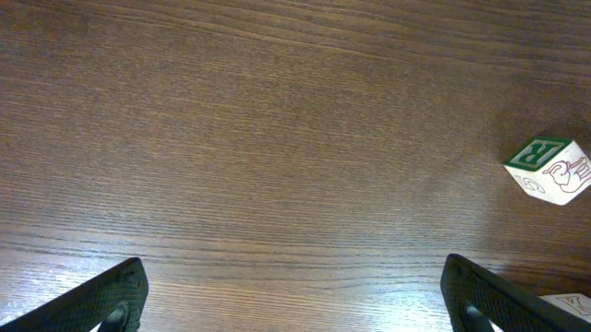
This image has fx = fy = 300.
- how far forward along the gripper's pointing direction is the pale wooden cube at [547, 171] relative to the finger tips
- 94 mm
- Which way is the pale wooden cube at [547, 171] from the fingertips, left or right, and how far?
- Right by 157 mm
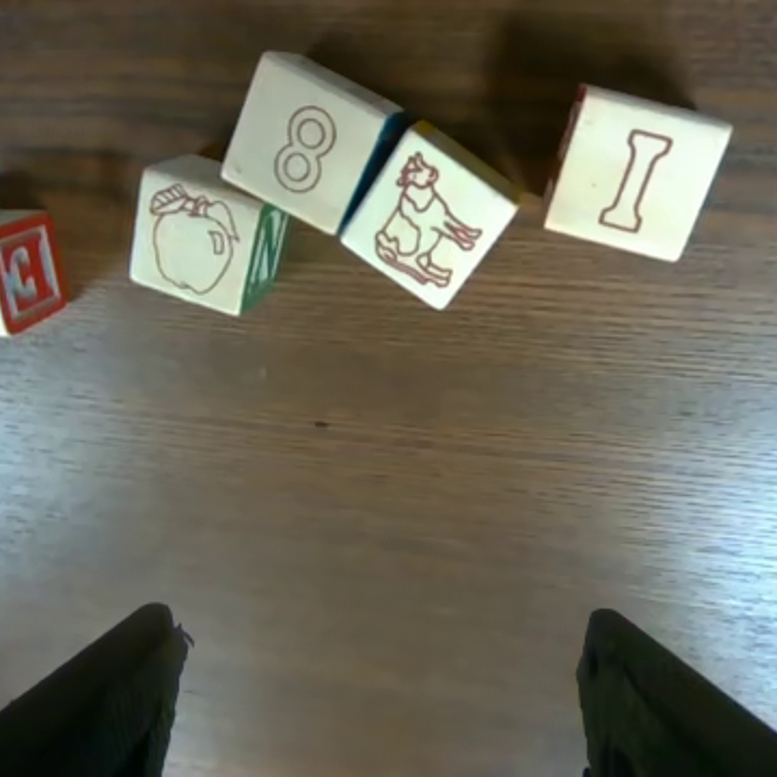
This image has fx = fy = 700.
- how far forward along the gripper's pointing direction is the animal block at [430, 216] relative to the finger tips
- 89 mm
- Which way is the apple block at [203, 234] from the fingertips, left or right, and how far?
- Left by 42 mm
